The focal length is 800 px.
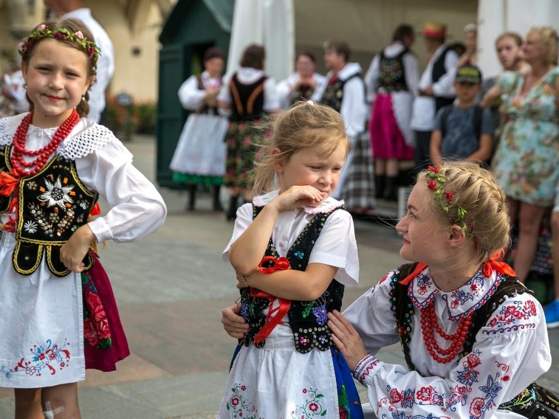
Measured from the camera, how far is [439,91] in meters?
8.33

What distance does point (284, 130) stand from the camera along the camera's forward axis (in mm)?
2398

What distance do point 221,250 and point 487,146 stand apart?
8.21 ft

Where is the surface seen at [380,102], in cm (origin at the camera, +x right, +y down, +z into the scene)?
(119, -126, 943)

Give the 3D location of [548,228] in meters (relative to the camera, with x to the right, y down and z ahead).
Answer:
(1.87, 0.13, 5.60)

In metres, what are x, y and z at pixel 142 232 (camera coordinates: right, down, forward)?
(-0.45, 0.08, 2.63)

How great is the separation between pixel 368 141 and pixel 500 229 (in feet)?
20.8

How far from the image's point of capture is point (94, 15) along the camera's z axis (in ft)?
92.5

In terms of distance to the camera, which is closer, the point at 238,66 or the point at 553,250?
the point at 553,250

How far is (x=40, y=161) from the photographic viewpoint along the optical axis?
2.61 meters

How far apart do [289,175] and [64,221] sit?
0.77 meters

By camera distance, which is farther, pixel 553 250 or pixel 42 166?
pixel 553 250

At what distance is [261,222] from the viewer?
2.26 meters

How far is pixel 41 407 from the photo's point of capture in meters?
2.73

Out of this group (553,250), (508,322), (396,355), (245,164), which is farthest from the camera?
(245,164)

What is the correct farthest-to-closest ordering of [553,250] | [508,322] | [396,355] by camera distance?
[553,250]
[396,355]
[508,322]

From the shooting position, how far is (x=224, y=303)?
5.27 metres

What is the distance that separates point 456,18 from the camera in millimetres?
11211

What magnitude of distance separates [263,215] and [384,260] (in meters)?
4.74

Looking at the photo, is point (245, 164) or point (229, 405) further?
point (245, 164)

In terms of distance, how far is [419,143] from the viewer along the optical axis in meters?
8.84

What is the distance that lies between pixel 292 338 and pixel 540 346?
70 cm

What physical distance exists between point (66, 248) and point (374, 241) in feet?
18.5
